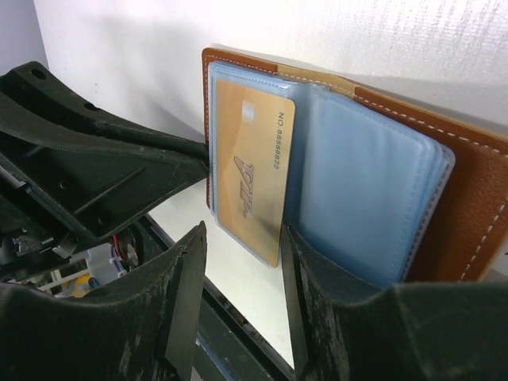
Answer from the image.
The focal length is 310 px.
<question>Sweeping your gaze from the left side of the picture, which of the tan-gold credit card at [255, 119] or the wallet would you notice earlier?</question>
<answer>the tan-gold credit card</answer>
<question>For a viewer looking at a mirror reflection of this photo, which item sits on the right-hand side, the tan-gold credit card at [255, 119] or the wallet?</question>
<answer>the tan-gold credit card</answer>
